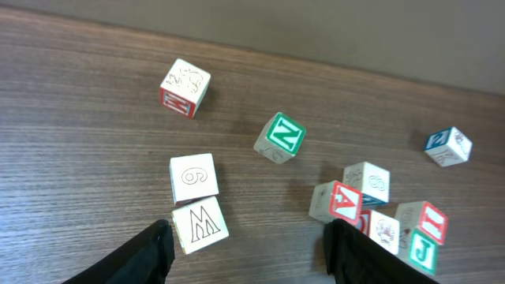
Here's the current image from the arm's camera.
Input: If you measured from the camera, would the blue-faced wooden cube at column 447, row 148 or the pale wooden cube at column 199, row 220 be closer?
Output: the pale wooden cube
